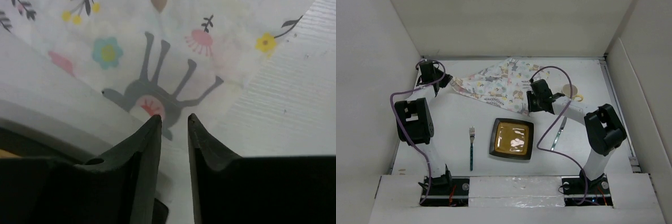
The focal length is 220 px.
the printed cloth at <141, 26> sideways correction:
Left: 2.6 cm.
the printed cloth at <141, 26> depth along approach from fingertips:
6.7 cm.
